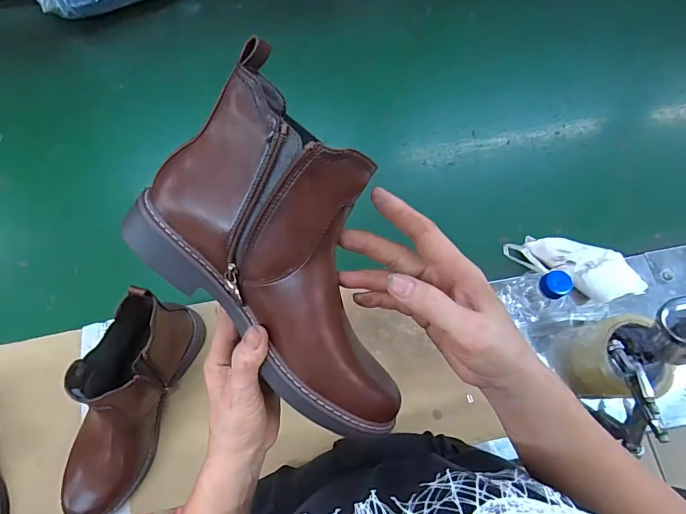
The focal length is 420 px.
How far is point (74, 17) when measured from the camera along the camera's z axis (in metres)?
0.766

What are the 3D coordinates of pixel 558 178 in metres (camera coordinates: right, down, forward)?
(0.374, -0.137, 0.737)

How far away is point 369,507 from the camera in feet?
0.909

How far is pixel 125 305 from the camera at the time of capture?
427mm

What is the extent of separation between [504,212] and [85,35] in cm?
83.8

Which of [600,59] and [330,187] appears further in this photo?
[600,59]

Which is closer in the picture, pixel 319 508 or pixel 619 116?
pixel 319 508

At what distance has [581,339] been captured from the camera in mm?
559

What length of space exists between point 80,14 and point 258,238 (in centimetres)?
78.6

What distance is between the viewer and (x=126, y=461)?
48.0 cm

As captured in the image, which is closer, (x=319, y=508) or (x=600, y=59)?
(x=319, y=508)

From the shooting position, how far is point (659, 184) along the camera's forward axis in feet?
2.464

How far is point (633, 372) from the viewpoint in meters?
0.496

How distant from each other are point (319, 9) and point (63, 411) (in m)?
0.839

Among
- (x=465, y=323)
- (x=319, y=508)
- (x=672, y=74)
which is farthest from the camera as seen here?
(x=672, y=74)

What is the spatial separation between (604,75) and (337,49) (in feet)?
1.692

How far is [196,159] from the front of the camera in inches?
11.94

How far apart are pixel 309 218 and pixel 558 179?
613mm

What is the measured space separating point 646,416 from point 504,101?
1.805 ft

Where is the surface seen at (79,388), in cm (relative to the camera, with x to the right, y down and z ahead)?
(-26.5, 13.3, 41.0)

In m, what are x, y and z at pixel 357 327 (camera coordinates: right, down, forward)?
(0.020, 0.097, 0.568)

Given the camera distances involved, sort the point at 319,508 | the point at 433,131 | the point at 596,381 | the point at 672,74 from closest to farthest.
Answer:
1. the point at 319,508
2. the point at 596,381
3. the point at 433,131
4. the point at 672,74

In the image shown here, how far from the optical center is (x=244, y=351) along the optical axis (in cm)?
29.7
